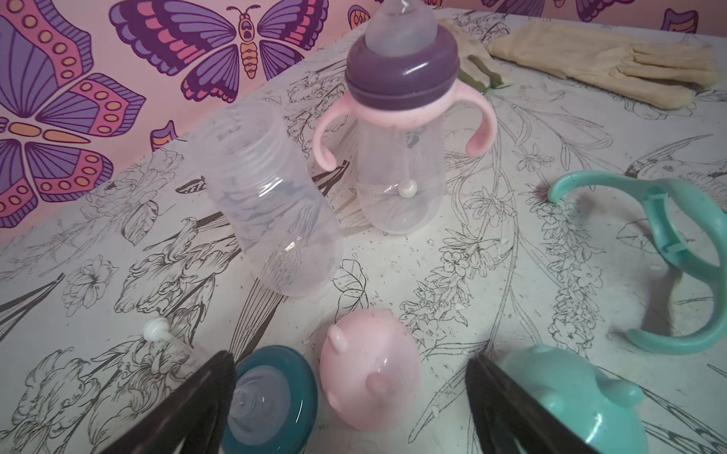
end effector tip to the bottle seen at (271, 202) distance:
8.6 cm
